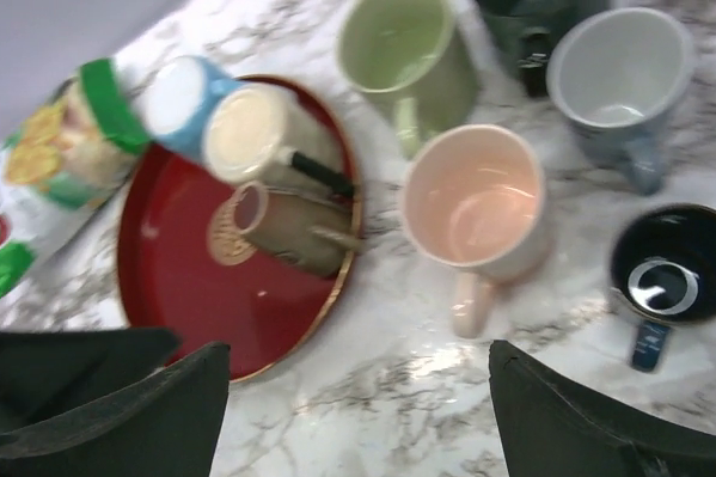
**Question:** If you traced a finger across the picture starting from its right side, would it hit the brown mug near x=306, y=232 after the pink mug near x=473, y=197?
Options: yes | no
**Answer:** yes

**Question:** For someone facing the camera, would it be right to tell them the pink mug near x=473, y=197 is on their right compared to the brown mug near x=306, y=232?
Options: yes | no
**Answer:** no

